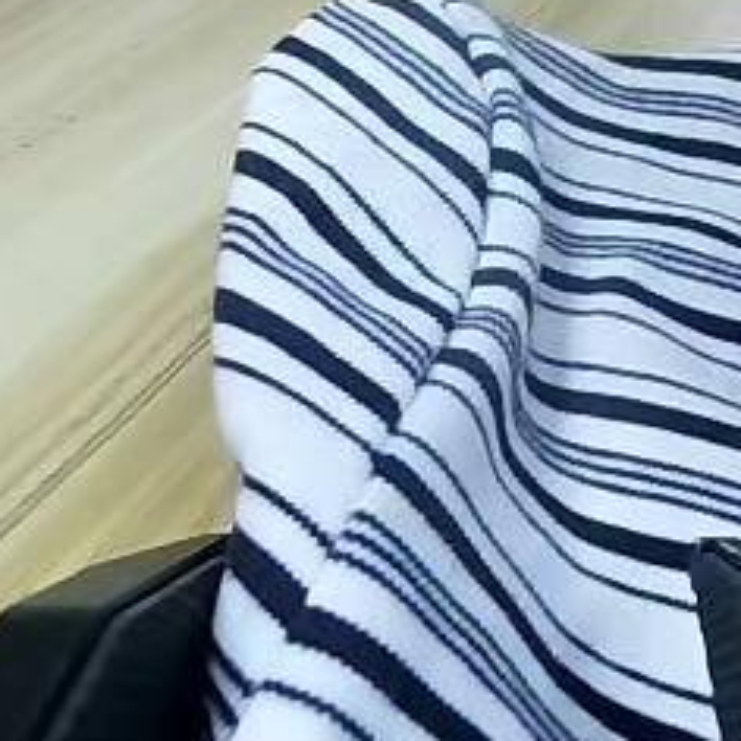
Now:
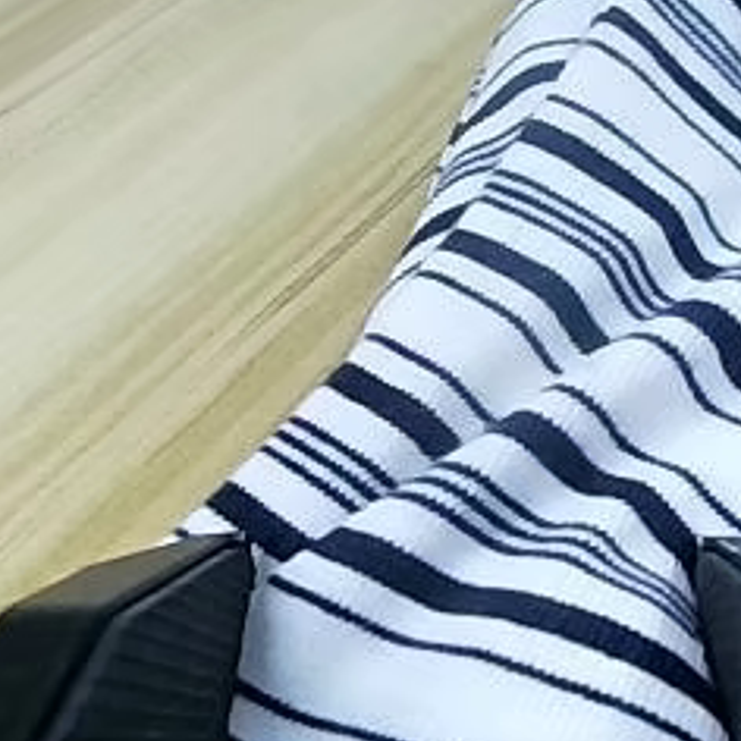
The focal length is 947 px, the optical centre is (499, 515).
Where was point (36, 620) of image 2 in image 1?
on the gripper
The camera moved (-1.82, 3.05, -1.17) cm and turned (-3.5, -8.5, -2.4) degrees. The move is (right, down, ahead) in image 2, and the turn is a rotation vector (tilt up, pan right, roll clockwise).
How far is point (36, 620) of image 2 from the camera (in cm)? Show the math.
Same point in image 1: it moves with the camera, so can't triangulate
Estimated depth ≈ 7.0 cm
